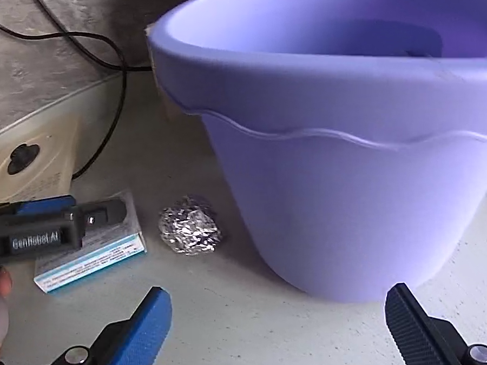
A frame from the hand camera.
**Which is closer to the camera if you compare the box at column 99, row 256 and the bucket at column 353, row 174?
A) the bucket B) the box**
A

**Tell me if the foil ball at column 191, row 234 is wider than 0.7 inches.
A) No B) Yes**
B

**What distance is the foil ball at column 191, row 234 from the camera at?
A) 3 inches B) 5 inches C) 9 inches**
C

